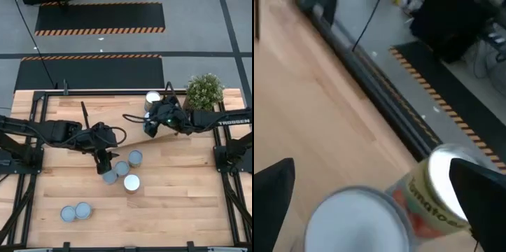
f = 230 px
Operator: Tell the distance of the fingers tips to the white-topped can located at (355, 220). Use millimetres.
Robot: The fingertips are 49mm from the white-topped can located at (355, 220).
